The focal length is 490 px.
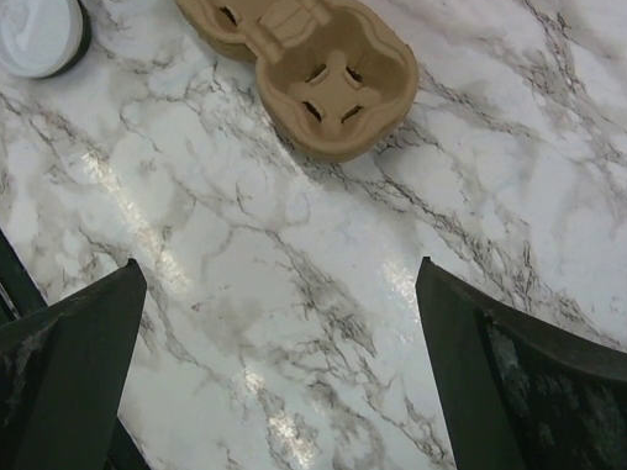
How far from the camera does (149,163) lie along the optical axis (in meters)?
0.42

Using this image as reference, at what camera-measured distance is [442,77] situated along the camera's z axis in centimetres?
41.3

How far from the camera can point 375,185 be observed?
41.0cm

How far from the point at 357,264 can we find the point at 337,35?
0.18 meters

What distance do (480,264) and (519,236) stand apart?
0.04 m

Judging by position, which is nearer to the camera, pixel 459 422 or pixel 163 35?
pixel 459 422

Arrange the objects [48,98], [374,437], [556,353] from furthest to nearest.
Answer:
[48,98]
[374,437]
[556,353]

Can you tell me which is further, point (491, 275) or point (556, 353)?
point (491, 275)

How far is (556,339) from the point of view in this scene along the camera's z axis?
9.0cm

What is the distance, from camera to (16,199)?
0.42 meters

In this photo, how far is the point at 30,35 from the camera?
0.41 metres

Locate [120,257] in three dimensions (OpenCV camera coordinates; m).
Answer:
(-0.168, 0.019, 0.417)

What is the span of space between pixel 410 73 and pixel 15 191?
357 millimetres

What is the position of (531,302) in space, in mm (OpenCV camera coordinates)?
(176, 55, 398)

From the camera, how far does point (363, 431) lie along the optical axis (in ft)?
1.31

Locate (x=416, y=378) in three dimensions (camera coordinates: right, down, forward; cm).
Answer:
(8.3, 11.6, 39.9)

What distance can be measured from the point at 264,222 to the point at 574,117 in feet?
0.90

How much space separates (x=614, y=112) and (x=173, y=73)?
1.245 feet

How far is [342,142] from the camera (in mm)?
341

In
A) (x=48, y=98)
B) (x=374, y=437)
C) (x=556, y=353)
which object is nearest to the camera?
(x=556, y=353)

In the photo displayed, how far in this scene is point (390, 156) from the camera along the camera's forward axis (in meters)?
0.41

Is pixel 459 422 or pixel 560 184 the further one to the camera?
pixel 560 184

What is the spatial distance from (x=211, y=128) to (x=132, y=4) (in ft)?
0.47
